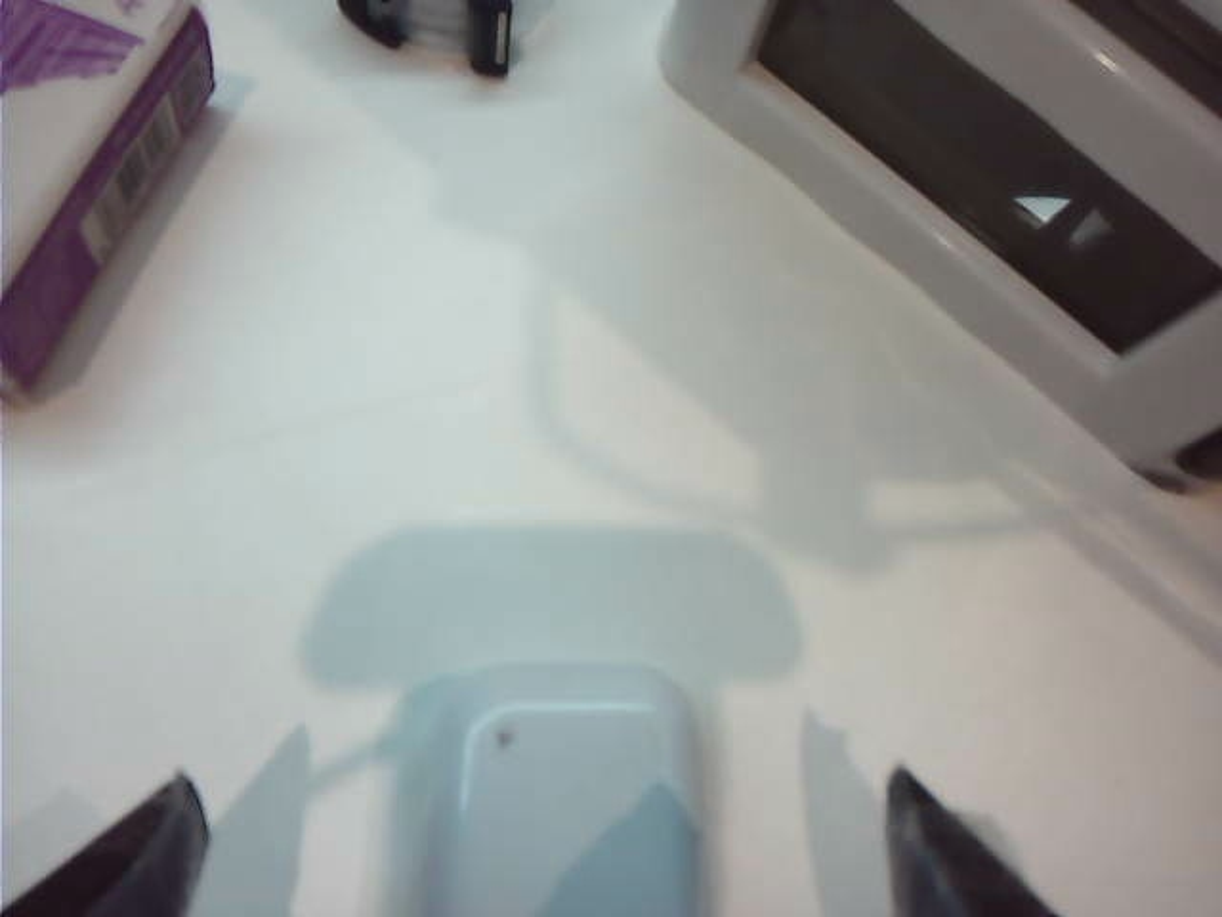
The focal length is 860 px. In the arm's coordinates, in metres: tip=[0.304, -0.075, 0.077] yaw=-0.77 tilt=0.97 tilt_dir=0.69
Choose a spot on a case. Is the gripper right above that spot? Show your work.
Case: pixel (556, 784)
Where the gripper would land: (522, 827)
Offset right in the image: about 0.005 m
Offset up in the image: about 0.006 m
Image right, in the arm's axes = (cos(yaw), sin(yaw)) = (cos(-0.77), sin(-0.77)) = (0.718, -0.696)
Image up, in the arm's axes = (-sin(yaw), cos(yaw)) = (0.696, 0.718)
Move = offset right * image right + offset up * image up = 0.005 * (0.718, -0.696) + 0.006 * (0.696, 0.718) = (0.008, 0.001) m
Goal = tip + move = (0.304, -0.075) + (0.008, 0.001) = (0.312, -0.074) m
Distance to move = sqrt(0.008^2 + 0.001^2) = 0.008 m
Lined up (within 0.02 m)? 0.008 < 0.02, so yes
